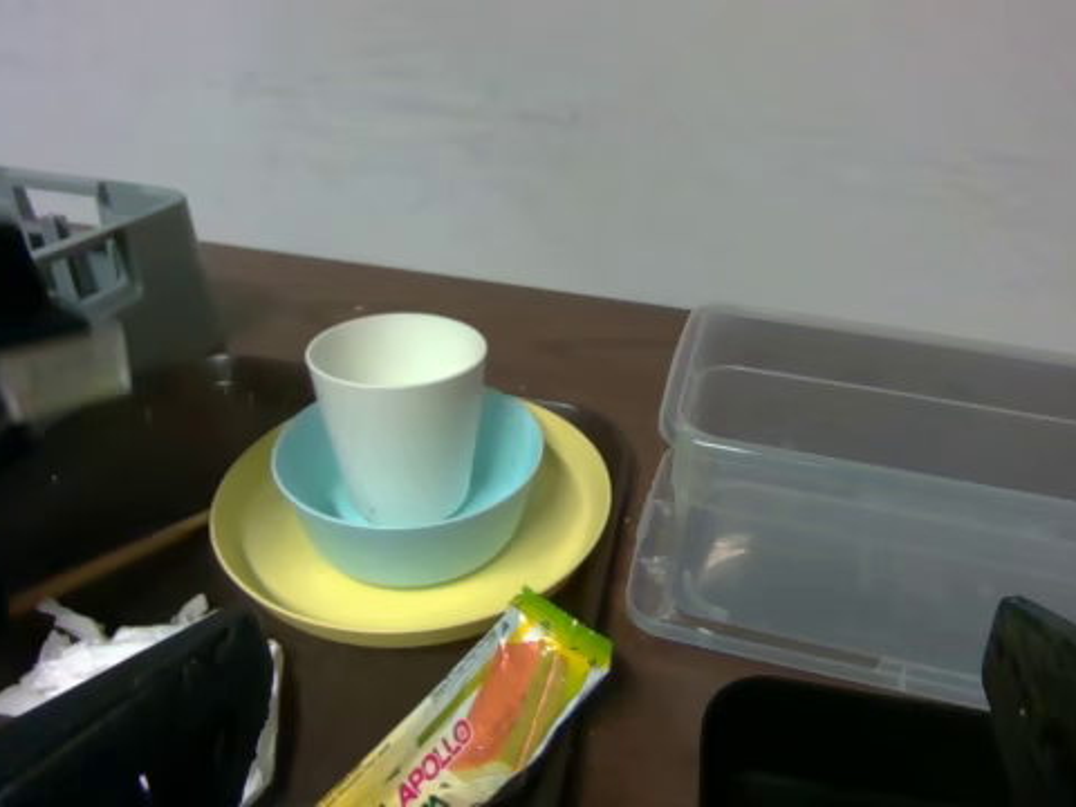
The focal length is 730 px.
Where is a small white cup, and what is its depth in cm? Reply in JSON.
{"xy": [397, 362], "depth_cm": 34.5}
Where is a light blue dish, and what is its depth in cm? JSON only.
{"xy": [386, 557], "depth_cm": 30.1}
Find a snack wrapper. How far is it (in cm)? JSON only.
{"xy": [476, 731], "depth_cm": 24.7}
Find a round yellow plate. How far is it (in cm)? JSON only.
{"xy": [353, 613], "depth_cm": 30.1}
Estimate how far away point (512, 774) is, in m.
0.238
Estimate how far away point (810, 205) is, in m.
0.550
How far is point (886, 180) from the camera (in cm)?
53.3
